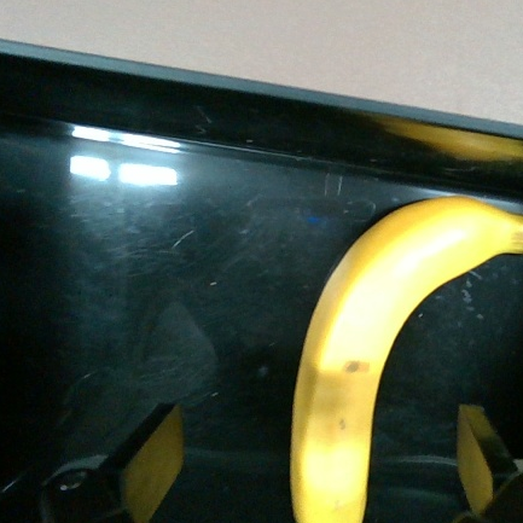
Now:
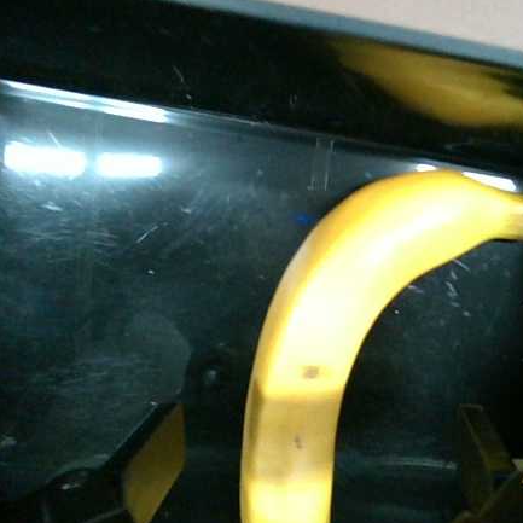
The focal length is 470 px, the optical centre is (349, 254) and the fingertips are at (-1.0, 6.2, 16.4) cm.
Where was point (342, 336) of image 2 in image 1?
[378, 335]
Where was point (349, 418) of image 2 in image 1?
[381, 406]
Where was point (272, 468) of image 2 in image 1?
[320, 445]
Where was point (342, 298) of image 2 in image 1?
[378, 305]
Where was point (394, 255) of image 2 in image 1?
[420, 269]
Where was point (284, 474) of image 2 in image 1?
[330, 450]
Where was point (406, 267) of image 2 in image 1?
[430, 278]
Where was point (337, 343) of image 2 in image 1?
[374, 342]
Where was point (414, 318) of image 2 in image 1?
[435, 320]
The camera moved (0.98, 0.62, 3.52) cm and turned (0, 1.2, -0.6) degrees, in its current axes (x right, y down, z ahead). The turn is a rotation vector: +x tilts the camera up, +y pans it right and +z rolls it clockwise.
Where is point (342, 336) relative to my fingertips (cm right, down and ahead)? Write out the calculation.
In image 1: (378, 335)
Lens distortion: small
With the camera's turn undone = (378, 335) rotated by (0, -1.2, 0.6) degrees = (367, 335)
Parallax in x = 367 − 342 = 25 px
Pixels from centre = 367 − 349 = 18 px
Depth = (focal length × move right − pixels from centre × move ahead) ÷ parallax = (470 × 0.98 − 18 × 3.52) ÷ 25 = (460.6 − 63.36) ÷ 25 = 397.24 ÷ 25 = 15.9 cm
Right of the camera = (x − centre x) × depth ÷ focal length = (342 − 349) × 15.9 ÷ 470 = -0.2 cm
Down from the camera = (y − centre y) × depth ÷ focal length = (336 − 254) × 15.9 ÷ 470 = 2.8 cm
Offset = (right, down, depth) − fingertips = (-0.2, 2.8, 15.9) − (-1.0, 6.2, 16.4) = (0.8, -3.4, -0.5) cm
Between the fingers? no
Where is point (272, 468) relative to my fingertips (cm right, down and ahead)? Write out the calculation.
In image 1: (320, 445)
Lens distortion: small
With the camera's turn undone = (320, 445) rotated by (0, -1.2, 0.6) degrees = (308, 445)
Parallax in x = 308 − 272 = 36 px
Pixels from centre = 308 − 349 = -41 px
Depth = (focal length × move right − pixels from centre × move ahead) ÷ parallax = (470 × 0.98 − (-41) × 3.52) ÷ 36 = (460.6 − (-144.32)) ÷ 36 = 604.92 ÷ 36 = 16.8 cm
Right of the camera = (x − centre x) × depth ÷ focal length = (272 − 349) × 16.8 ÷ 470 = -2.8 cm
Down from the camera = (y − centre y) × depth ÷ focal length = (468 − 254) × 16.8 ÷ 470 = 7.6 cm
Offset = (right, down, depth) − fingertips = (-2.8, 7.6, 16.8) − (-1.0, 6.2, 16.4) = (-1.8, 1.4, 0.4) cm
Between the fingers? maybe
